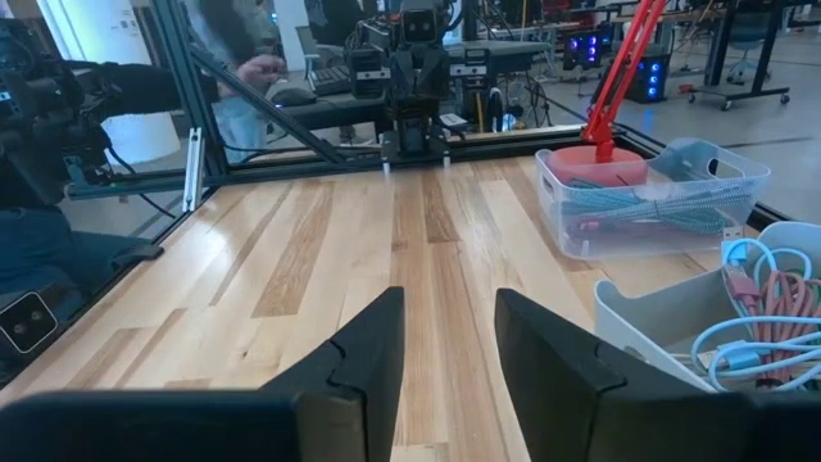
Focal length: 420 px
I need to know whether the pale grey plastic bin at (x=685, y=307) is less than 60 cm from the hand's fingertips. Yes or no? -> Yes.
